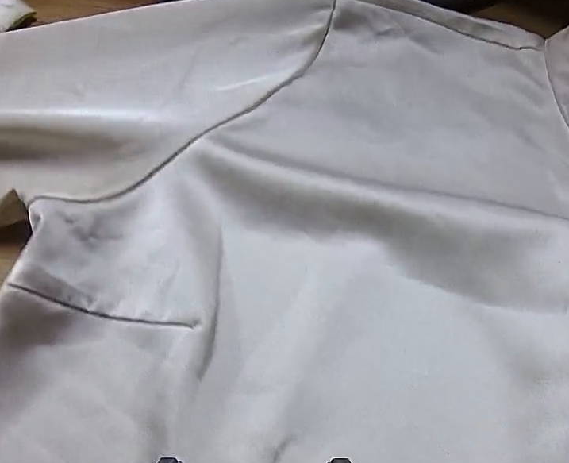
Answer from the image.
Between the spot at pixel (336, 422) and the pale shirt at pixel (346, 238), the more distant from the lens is the pale shirt at pixel (346, 238).
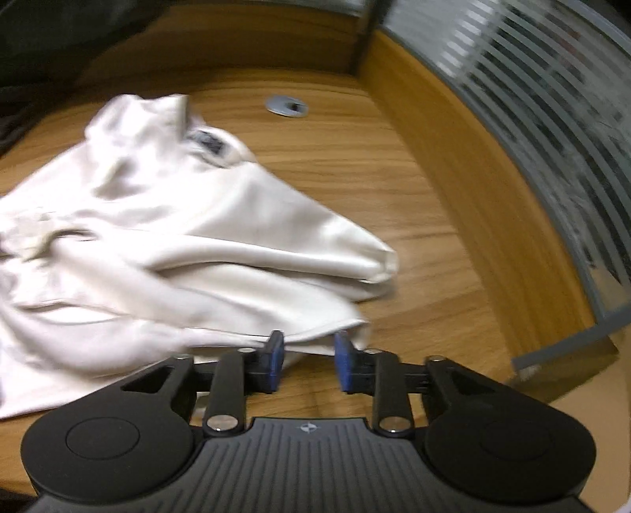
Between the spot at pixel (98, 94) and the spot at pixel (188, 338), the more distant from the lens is the spot at pixel (98, 94).
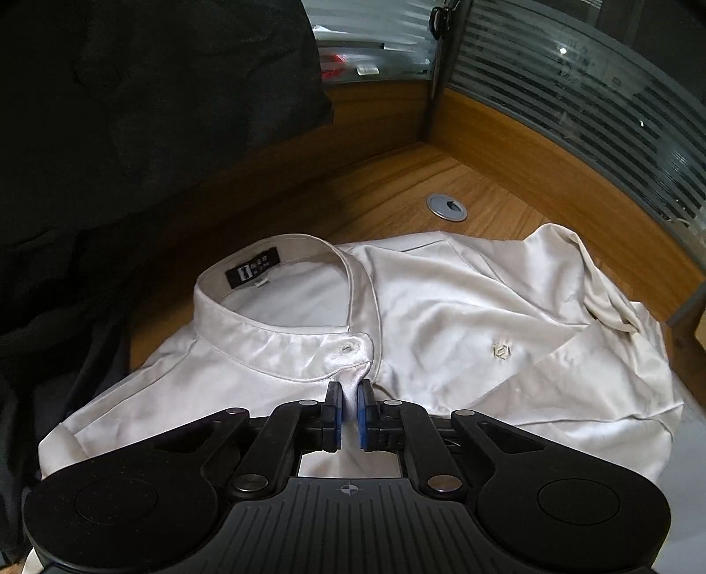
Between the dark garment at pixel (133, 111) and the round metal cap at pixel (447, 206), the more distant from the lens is the round metal cap.
